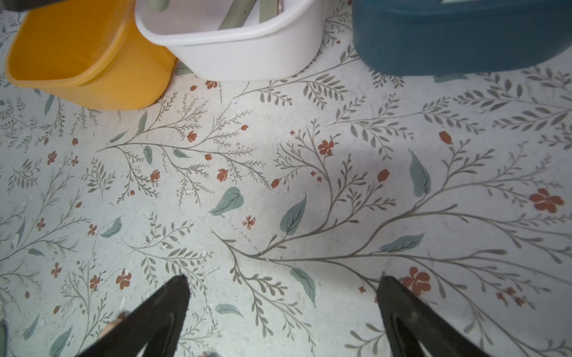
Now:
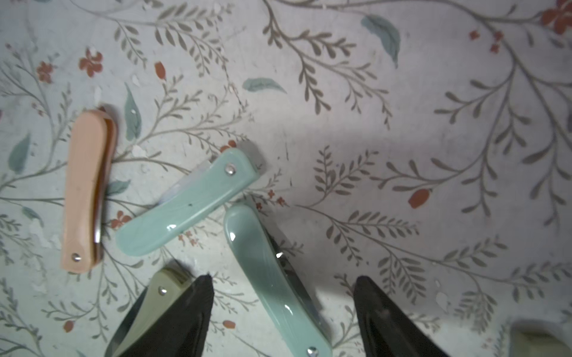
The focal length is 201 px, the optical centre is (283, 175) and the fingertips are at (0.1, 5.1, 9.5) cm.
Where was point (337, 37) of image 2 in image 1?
[275, 280]
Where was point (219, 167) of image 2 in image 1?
out of view
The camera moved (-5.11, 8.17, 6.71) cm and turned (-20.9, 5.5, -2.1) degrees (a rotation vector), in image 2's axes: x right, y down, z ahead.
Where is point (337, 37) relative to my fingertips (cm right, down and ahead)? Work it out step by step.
In image 1: (275, 280)
Lens distortion: small, but non-square pixels can throw off triangulation
Estimated depth ≈ 10.3 cm
Right of the camera ≈ 2.8 cm
Down from the camera ≈ -6.6 cm
Offset = (right, down, depth) − fingertips = (2.8, -6.6, 10.3) − (0.1, 5.1, 9.5) = (2.7, -11.7, 0.8) cm
Between the fingers? no
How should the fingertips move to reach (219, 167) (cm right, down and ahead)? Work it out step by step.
In image 1: out of view, so can't triangulate
Estimated depth ≈ 10.9 cm
Right of the camera = (x − centre x) × depth / focal length = (219 − 283) × 10.9 / 201 = -3.5 cm
Down from the camera = (y − centre y) × depth / focal length = (167 − 175) × 10.9 / 201 = -0.4 cm
Offset = (right, down, depth) − fingertips = (-3.5, -0.4, 10.9) − (0.1, 5.1, 9.5) = (-3.6, -5.5, 1.4) cm
Between the fingers? no
